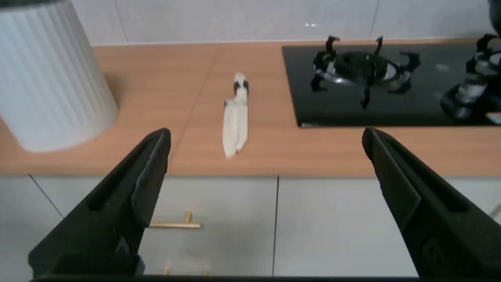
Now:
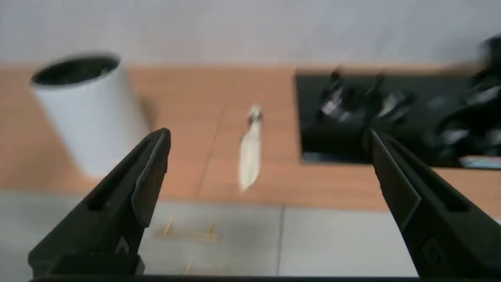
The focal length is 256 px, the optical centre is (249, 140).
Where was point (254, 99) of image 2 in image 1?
[238, 69]
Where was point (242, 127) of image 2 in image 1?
[225, 95]
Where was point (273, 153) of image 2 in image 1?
[264, 118]
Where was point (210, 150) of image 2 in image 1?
[188, 118]
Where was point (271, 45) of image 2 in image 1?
[256, 25]
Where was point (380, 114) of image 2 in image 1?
[383, 79]
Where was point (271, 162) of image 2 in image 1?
[261, 127]
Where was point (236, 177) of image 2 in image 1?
[218, 143]
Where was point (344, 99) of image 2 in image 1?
[341, 67]
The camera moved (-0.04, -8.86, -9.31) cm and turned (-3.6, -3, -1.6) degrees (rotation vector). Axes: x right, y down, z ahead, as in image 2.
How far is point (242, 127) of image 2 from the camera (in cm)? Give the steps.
Same point in image 1: (225, 95)
Lens distortion: small
With the camera's turn undone = (225, 95) rotated by (3.6, 3, 1.6) degrees = (240, 78)
Shift in y = 78 - 127 = -49 px
Pixels from centre = 78 - 140 = -62 px
Depth = (focal length * move down - pixels from centre * move ahead) / shift = (256 * (-8.86) - (-62) * (-9.31)) / (-49) = (-2268.16 - 577.22) / (-49) = -2845.38 / (-49) = 58.1 cm
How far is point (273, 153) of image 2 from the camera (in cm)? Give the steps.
Same point in image 1: (264, 118)
Lens distortion: small
With the camera's turn undone = (264, 118) rotated by (3.6, 3, 1.6) degrees = (279, 102)
Shift in y = 102 - 153 = -51 px
Pixels from centre = 102 - 140 = -38 px
Depth = (focal length * move down - pixels from centre * move ahead) / shift = (256 * (-8.86) - (-38) * (-9.31)) / (-51) = (-2268.16 - 353.78) / (-51) = -2621.94 / (-51) = 51.4 cm
